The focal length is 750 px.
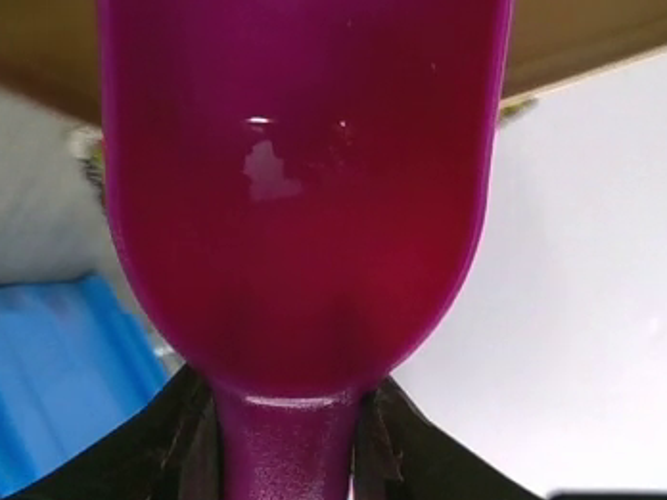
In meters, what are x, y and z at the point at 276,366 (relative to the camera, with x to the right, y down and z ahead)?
(-0.008, 0.017, 0.110)

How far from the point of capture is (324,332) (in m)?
0.109

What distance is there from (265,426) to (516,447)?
580mm

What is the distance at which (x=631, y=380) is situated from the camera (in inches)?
22.40

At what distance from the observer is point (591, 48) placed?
182mm

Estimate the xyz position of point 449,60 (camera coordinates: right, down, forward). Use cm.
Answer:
(1.5, -2.5, 10.1)

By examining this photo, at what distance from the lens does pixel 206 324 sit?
109mm

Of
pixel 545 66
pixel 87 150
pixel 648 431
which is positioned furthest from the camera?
pixel 648 431

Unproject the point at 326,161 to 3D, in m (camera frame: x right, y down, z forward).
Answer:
(-0.001, -0.012, 0.102)

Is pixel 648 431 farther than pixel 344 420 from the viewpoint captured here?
Yes

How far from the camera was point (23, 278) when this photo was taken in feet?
1.266

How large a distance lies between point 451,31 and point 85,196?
266mm

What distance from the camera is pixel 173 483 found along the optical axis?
0.076 m

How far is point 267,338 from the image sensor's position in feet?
0.359

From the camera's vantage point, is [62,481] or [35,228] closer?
[62,481]

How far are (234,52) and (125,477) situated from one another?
0.054 meters

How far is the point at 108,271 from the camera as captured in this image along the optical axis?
45.6cm

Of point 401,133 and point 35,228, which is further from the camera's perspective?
point 35,228

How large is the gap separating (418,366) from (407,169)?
1.987 ft

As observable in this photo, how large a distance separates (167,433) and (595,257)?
0.517 meters

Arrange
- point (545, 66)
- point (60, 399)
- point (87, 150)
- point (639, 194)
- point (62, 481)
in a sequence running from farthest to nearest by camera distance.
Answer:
point (639, 194) → point (60, 399) → point (87, 150) → point (545, 66) → point (62, 481)

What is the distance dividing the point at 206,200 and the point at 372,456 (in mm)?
41

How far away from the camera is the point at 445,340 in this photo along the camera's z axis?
66.8 cm
